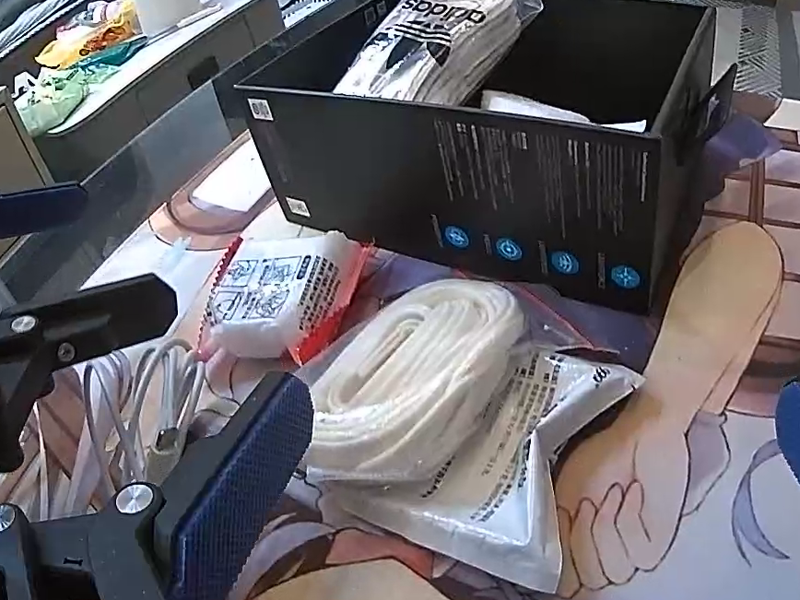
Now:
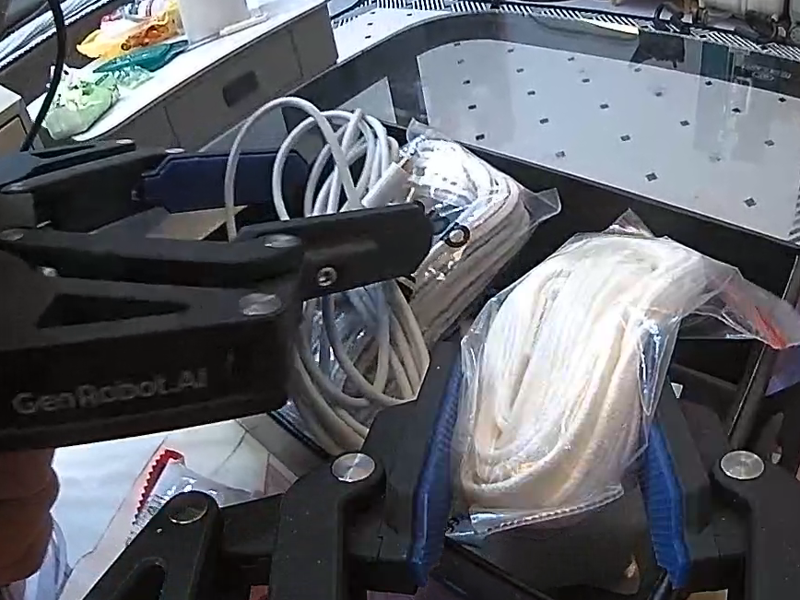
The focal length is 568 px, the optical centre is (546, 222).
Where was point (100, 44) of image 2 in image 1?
[58, 53]
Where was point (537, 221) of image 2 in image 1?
[525, 24]
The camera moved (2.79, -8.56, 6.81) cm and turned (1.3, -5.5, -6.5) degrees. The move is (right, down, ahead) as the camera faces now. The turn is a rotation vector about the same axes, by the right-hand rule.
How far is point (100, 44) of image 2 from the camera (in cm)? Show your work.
Match in image 1: (58, 53)
Lens distortion: too large to triangulate
Depth ~ 90.9 cm
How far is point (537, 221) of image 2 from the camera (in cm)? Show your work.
Match in image 1: (525, 24)
Lens distortion: too large to triangulate
Depth ~ 18.7 cm
